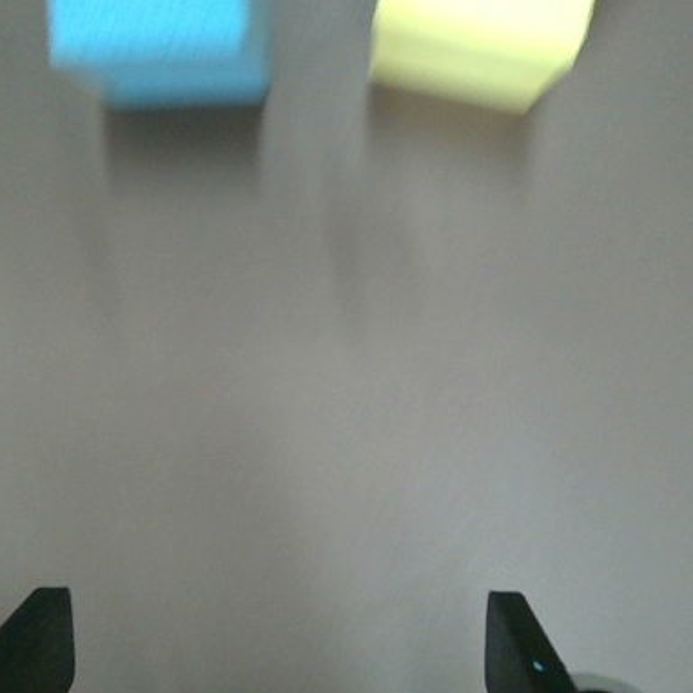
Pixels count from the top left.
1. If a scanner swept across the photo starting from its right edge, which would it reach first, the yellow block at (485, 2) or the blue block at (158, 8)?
the yellow block
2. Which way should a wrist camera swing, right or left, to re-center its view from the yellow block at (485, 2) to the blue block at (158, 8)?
left
